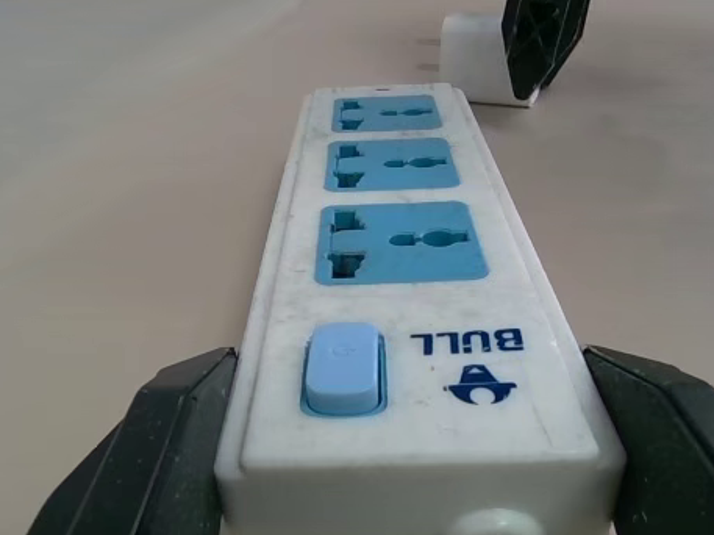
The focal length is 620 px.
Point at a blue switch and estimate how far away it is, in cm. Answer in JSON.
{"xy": [344, 362], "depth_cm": 9.4}
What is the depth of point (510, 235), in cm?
13.4
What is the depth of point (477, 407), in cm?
8.9
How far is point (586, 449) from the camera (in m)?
0.082
